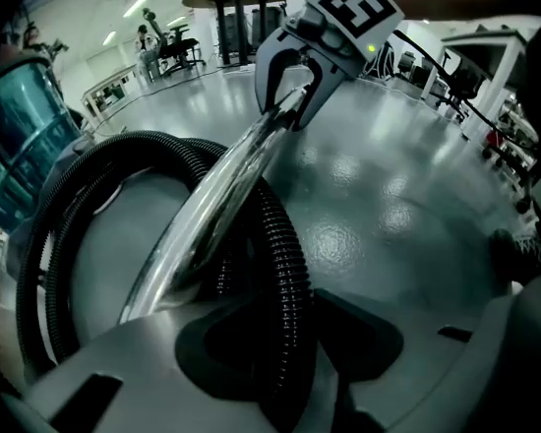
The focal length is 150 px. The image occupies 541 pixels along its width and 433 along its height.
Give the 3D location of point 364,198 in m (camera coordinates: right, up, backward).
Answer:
(0.125, 0.025, -0.175)

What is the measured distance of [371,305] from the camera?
11.0cm

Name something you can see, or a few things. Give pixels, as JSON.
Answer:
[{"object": "tube", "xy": [212, 210]}, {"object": "hose", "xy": [283, 265]}]

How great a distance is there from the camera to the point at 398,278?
119mm

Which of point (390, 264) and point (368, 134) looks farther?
point (368, 134)

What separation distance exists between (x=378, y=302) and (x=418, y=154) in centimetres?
35.5

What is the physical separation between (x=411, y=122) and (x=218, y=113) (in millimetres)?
644

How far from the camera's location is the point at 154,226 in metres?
0.165

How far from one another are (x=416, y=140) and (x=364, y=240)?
1.332 ft

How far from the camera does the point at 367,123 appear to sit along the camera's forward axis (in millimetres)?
298

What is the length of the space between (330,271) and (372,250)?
5.6cm

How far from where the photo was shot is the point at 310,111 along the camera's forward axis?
0.536 feet

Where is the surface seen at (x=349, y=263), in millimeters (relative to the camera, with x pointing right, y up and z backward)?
(79, -48, -133)

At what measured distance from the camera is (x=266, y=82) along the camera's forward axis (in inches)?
5.80

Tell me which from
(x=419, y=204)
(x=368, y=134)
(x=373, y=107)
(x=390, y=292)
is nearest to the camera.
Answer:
(x=390, y=292)

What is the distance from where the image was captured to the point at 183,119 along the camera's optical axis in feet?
1.105

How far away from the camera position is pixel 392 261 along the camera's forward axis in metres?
0.129

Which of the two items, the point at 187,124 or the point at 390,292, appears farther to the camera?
the point at 187,124
